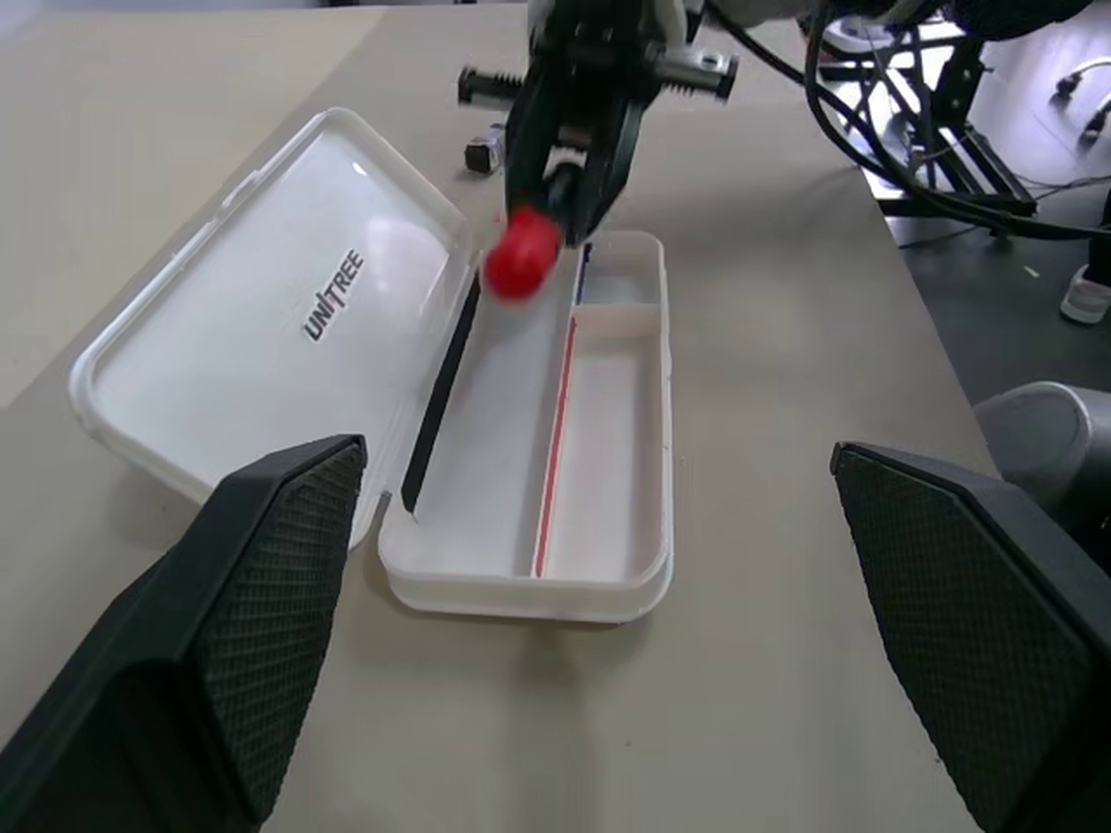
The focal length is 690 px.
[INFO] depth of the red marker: 22.0 cm
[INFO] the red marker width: 1.8 cm
